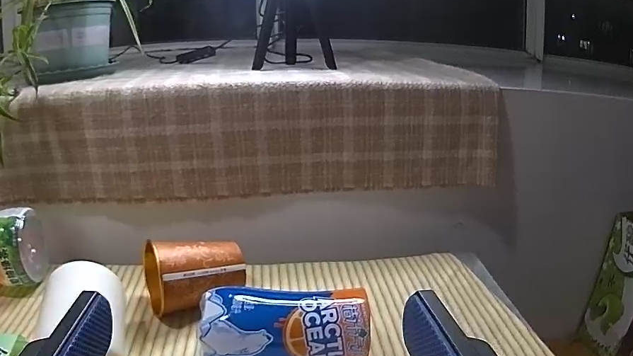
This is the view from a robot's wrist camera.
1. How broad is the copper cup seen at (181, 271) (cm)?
Just about 5.8 cm.
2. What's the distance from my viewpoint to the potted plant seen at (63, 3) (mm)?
516 mm from the camera.
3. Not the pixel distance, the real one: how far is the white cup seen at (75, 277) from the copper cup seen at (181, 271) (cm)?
Roughly 9.2 cm in a straight line.
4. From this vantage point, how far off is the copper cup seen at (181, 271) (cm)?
36.5 cm.
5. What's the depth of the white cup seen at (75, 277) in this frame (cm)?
Maybe 31.7 cm.
